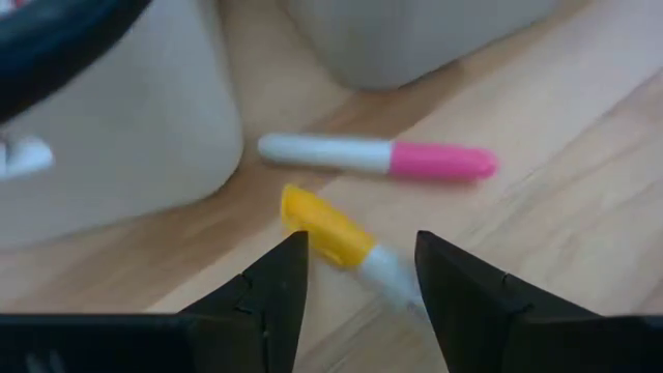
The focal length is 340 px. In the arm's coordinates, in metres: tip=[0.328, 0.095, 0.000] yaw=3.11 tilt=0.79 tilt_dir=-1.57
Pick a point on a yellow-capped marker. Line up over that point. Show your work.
Yellow-capped marker: pixel (337, 236)
Going straight down, the gripper lands at: (364, 253)
Offset right in the image ≈ -0.009 m
Offset up in the image ≈ 0.006 m
Image right, in the arm's axes = (cos(yaw), sin(yaw)) = (cos(3.11), sin(3.11)) = (-1.000, 0.032)
Image up, in the arm's axes = (-sin(yaw), cos(yaw)) = (-0.032, -1.000)
Move = offset right * image right + offset up * image up = -0.009 * (-1.000, 0.032) + 0.006 * (-0.032, -1.000) = (0.009, -0.006) m
Goal = tip + move = (0.328, 0.095) + (0.009, -0.006) = (0.337, 0.089) m
Length of the move = sqrt(0.009^2 + (-0.006)^2) = 0.011 m
Lined up before the move (within 0.02 m)? 0.011 < 0.02, so yes
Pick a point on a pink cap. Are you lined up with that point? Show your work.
Pink cap: pixel (444, 161)
Going straight down, the gripper lands at: (364, 253)
Offset right in the image ≈ 0.031 m
Offset up in the image ≈ 0.033 m
Image right, in the arm's axes = (cos(yaw), sin(yaw)) = (cos(3.11), sin(3.11)) = (-1.000, 0.032)
Image up, in the arm's axes = (-sin(yaw), cos(yaw)) = (-0.032, -1.000)
Move = offset right * image right + offset up * image up = 0.031 * (-1.000, 0.032) + 0.033 * (-0.032, -1.000) = (-0.032, -0.032) m
Goal = tip + move = (0.328, 0.095) + (-0.032, -0.032) = (0.296, 0.063) m
Length of the move = sqrt((-0.032)^2 + (-0.032)^2) = 0.045 m
Lined up (within 0.02 m)? 0.045 >= 0.02, so no
